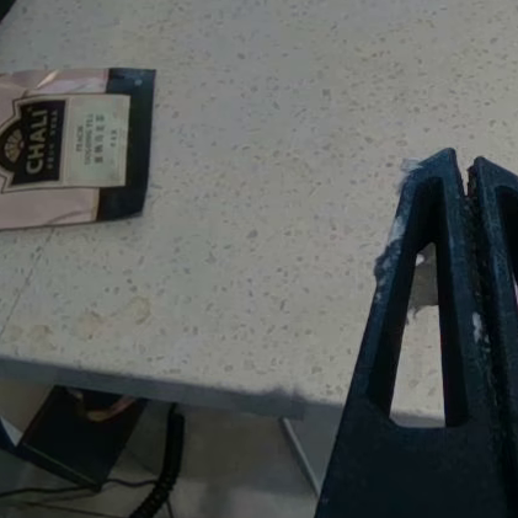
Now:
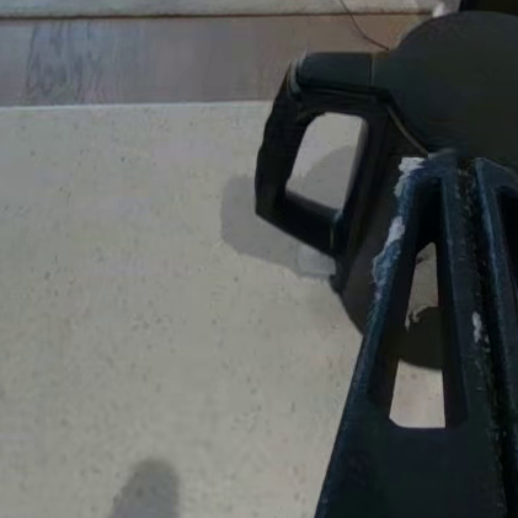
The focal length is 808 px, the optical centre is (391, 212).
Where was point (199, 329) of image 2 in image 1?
out of view
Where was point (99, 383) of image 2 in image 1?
out of view
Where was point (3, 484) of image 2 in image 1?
out of view
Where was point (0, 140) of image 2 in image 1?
out of view
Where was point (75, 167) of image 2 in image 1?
out of view
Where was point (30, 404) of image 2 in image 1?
out of view
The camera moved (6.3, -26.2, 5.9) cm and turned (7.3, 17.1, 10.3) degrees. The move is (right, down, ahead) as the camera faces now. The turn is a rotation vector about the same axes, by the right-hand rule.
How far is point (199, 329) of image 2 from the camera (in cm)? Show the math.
Same point in image 1: out of view, so can't triangulate
Depth by eye: about 50.0 cm
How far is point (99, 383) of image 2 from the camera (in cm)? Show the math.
Same point in image 1: out of view, so can't triangulate
Depth by eye: about 46.9 cm
